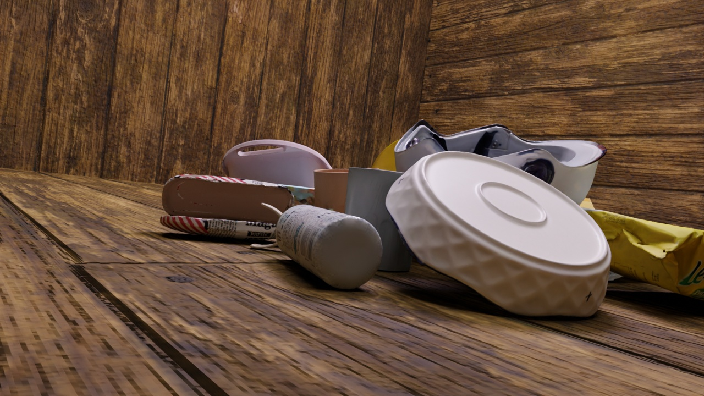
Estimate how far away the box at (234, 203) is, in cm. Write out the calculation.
Edges: (161, 194), (290, 206)
True size ≈ 15.7 cm
Apparent size = √((290 - 161)² + (206 - 194)²) = 130 px
Focal length ≈ 500 px
Depth = focal length × true size / apparent size = 500 × 15.7 / 130 = 60.4 cm
